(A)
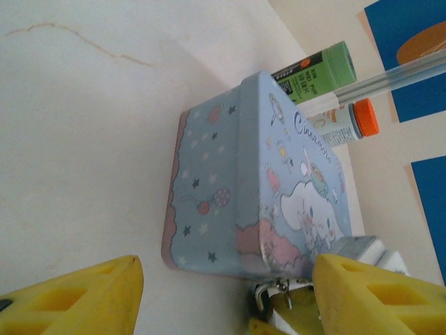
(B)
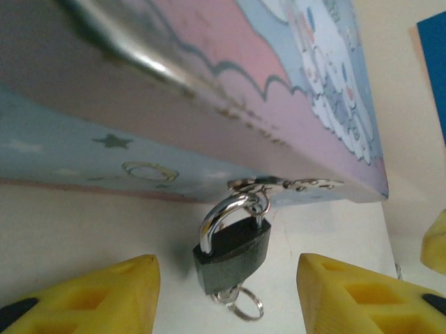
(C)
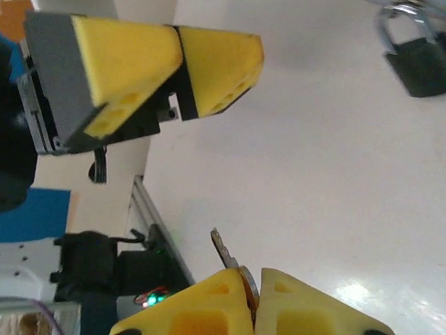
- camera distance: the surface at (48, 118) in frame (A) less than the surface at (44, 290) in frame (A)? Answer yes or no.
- no
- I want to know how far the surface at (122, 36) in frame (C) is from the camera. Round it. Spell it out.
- fourteen centimetres
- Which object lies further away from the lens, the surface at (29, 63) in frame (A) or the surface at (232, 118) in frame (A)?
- the surface at (232, 118) in frame (A)
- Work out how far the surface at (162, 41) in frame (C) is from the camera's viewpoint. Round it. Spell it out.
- fourteen centimetres
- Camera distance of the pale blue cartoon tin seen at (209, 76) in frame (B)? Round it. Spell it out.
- four centimetres
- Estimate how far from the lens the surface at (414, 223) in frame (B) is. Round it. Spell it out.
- fifty-seven centimetres
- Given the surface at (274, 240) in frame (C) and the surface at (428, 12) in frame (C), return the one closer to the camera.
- the surface at (428, 12) in frame (C)
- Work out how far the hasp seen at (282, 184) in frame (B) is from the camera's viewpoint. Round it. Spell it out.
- nine centimetres
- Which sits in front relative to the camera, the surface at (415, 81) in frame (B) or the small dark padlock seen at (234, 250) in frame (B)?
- the small dark padlock seen at (234, 250) in frame (B)
